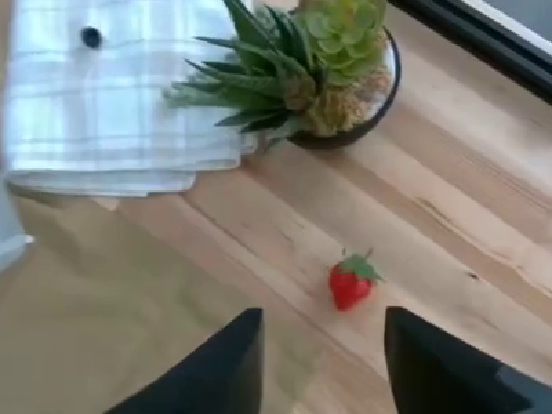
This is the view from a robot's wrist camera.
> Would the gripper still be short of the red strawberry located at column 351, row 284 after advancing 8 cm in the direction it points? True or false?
true
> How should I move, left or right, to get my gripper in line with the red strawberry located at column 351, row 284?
right
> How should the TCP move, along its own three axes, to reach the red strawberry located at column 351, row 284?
3.5 cm to the right / 8.2 cm down / 20.0 cm forward
